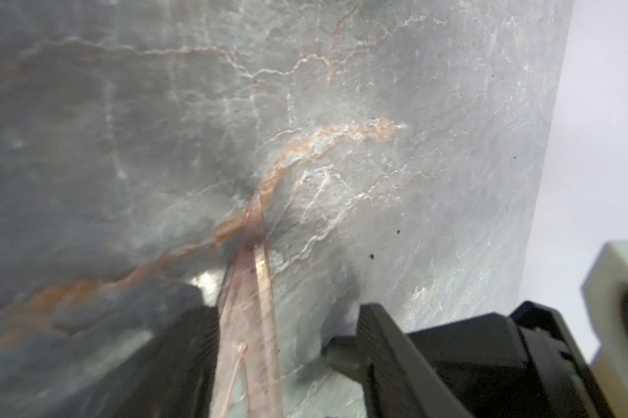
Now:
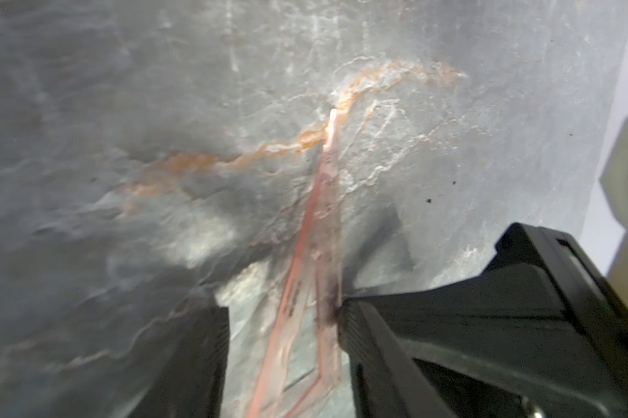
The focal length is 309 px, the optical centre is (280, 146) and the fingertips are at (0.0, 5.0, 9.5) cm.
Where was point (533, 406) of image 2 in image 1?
out of view
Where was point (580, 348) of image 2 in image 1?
out of view
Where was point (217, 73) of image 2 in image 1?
[96, 185]
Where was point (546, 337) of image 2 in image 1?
out of view
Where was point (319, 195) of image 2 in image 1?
[240, 286]
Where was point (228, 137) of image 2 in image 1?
[116, 253]
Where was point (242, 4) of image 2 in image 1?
[128, 102]
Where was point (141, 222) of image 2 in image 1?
out of view
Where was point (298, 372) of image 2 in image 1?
out of view
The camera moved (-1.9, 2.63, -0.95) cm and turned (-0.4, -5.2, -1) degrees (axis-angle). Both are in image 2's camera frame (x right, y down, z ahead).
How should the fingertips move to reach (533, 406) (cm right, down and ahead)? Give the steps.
Match in image 1: out of view, so can't triangulate
Depth ≈ 9.5 cm
Right of the camera ≈ 7.8 cm
Down from the camera ≈ 7.5 cm
From the fingertips = (right, down, depth) − fingertips = (7.8, 7.5, 9.5) − (0.0, 5.0, 9.5) = (7.8, 2.5, 0.0) cm
Between the fingers? no
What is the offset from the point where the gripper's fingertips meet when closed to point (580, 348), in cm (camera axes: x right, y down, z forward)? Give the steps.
Match in image 1: out of view, so can't triangulate
Depth ≈ 9.2 cm
Right of the camera ≈ 9.0 cm
Down from the camera ≈ 5.7 cm
From the fingertips = (right, down, depth) − fingertips = (9.0, 5.7, 9.2) − (0.0, 5.0, 9.5) = (9.0, 0.7, -0.3) cm
Between the fingers? no
